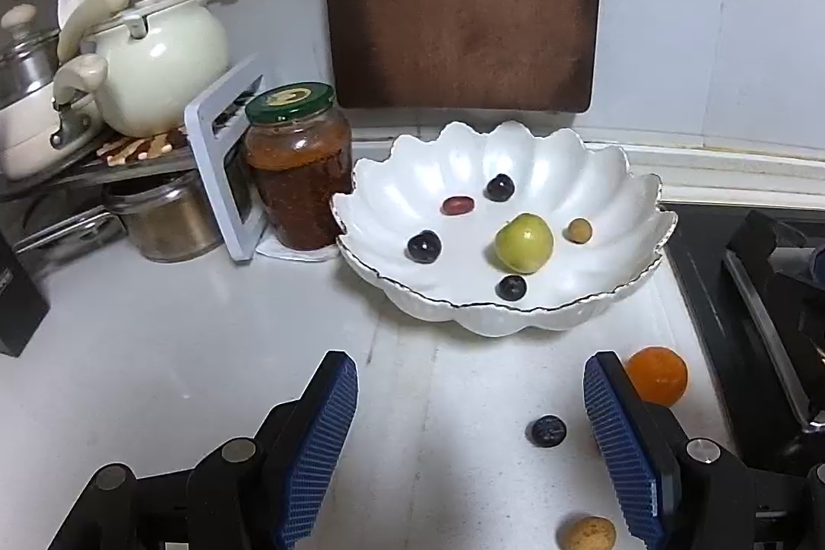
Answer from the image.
Would a gripper entering from the left border of the photo reach the dark grape located at (547, 430) sooner than one entering from the right border?
=> no
After the wrist spins the camera half a turn around its viewing axis, where would the white kettle located at (160, 58) be relative to the small tan fruit located at (580, 230): right or left?
=> right
A robot reported the small tan fruit located at (580, 230) as the less distant object compared with the dark grape located at (547, 430). Was that report accurate?
=> no
Which side of the dark grape located at (547, 430), right or left as the camera sees it, would you poke so that it slides closer to the jar located at (298, 169)?
=> right
In standard image pixel coordinates, would the check x(the red date located at (456, 206)) > x(the white kettle located at (160, 58)) pass?
=> yes
